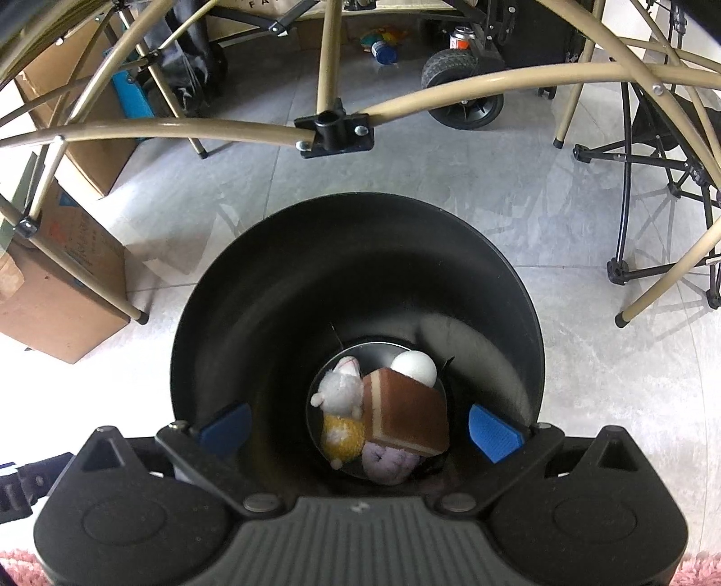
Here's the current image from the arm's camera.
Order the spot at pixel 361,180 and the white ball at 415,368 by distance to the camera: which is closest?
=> The white ball at 415,368.
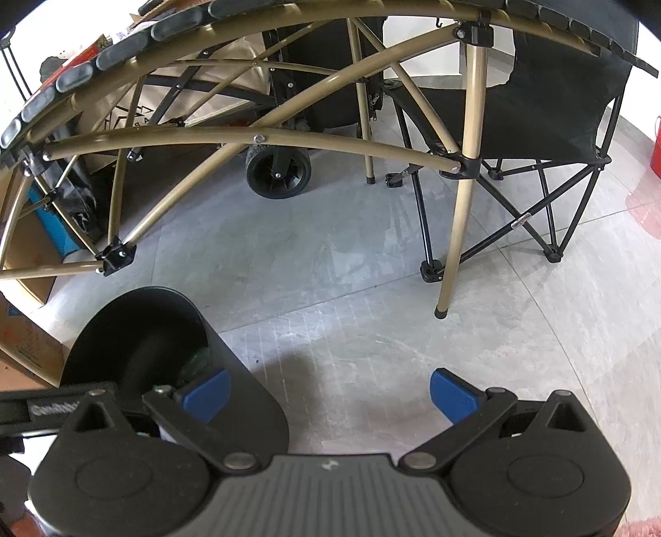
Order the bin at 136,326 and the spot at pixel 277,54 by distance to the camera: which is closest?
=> The bin at 136,326.
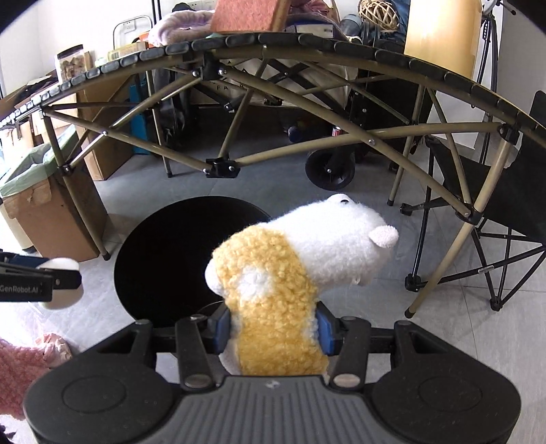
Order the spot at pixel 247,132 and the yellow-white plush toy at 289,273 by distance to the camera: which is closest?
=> The yellow-white plush toy at 289,273.
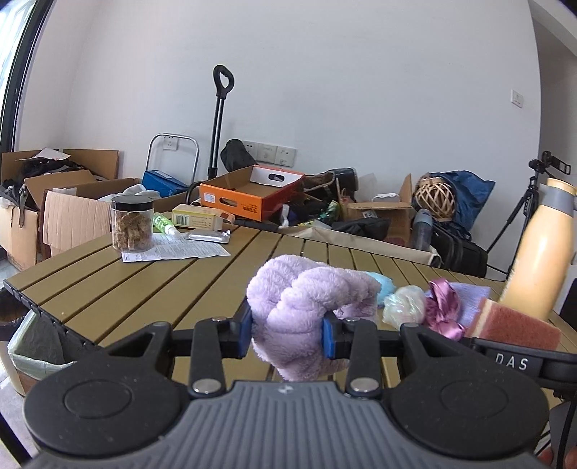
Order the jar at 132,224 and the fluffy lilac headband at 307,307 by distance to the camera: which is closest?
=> The fluffy lilac headband.
